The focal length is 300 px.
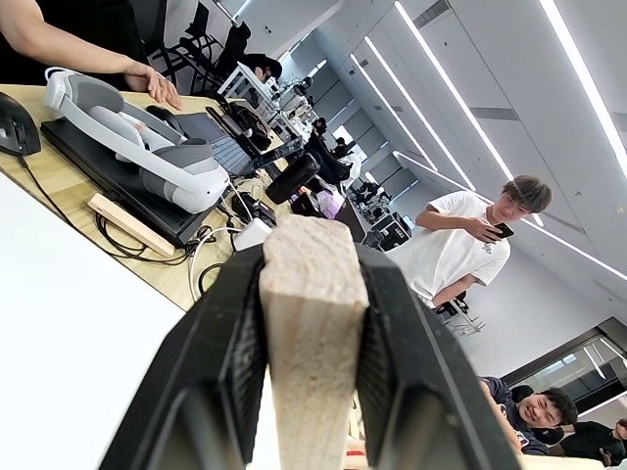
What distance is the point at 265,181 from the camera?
1.156 meters

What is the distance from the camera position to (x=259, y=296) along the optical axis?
0.067m

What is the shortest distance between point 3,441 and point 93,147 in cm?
42.7

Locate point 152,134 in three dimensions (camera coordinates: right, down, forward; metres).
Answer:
(-0.304, -0.210, 0.565)

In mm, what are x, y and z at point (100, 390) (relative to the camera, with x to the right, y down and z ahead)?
(-204, 140, 286)

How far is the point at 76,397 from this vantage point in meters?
0.268

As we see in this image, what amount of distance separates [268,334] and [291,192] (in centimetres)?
101.1

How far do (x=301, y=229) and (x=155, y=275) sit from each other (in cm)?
42.3

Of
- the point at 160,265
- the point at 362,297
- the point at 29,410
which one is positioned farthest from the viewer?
the point at 160,265

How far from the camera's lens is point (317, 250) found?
7.7 cm

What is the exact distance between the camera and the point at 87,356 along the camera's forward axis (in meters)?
0.297

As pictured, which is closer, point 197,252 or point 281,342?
point 281,342

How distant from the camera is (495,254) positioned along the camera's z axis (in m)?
1.322

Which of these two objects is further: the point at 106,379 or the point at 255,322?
the point at 106,379

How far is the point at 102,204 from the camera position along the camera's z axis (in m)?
0.424

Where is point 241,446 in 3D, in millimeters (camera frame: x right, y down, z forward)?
(-15, 41, 61)

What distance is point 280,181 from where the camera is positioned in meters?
1.043

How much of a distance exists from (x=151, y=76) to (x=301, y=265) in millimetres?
977

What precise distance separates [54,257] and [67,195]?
0.123 metres

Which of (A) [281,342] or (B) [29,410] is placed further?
(B) [29,410]

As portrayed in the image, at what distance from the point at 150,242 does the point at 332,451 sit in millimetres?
450

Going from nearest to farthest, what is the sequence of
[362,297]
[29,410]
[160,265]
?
[362,297], [29,410], [160,265]

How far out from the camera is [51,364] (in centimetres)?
27.0
